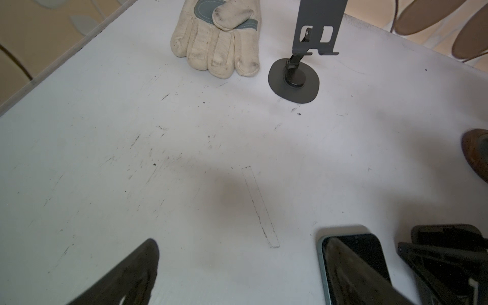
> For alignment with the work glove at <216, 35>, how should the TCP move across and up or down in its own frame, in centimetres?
Move 4.1cm left and 12.0cm up.
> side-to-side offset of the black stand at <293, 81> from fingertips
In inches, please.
Estimate: 3.1in right.
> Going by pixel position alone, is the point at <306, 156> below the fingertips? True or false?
False.
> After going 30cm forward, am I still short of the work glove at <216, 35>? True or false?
false
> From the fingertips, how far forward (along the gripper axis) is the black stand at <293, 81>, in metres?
0.216m in the pointing direction.
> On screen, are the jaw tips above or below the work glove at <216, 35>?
The jaw tips appear below the work glove at <216, 35> in the photo.
